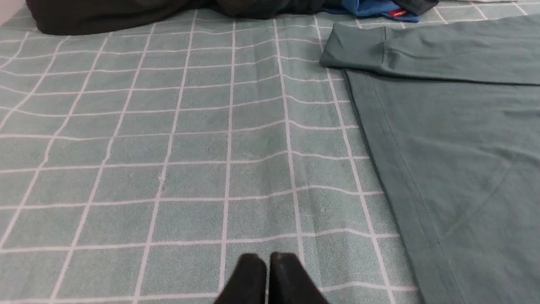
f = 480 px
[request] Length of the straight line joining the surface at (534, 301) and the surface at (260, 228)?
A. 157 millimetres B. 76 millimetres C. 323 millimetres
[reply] A.
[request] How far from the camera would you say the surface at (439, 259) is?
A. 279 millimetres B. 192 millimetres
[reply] A.
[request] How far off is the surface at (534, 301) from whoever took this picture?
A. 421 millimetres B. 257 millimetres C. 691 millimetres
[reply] B.
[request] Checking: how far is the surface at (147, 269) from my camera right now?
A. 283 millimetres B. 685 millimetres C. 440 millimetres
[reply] A.
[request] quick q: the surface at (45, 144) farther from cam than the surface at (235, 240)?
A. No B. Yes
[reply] B.
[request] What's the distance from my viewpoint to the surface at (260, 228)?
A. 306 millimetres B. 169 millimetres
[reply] A.
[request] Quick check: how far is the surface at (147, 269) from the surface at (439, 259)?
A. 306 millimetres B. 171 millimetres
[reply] B.
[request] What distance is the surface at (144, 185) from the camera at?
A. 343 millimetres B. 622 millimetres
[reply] A.
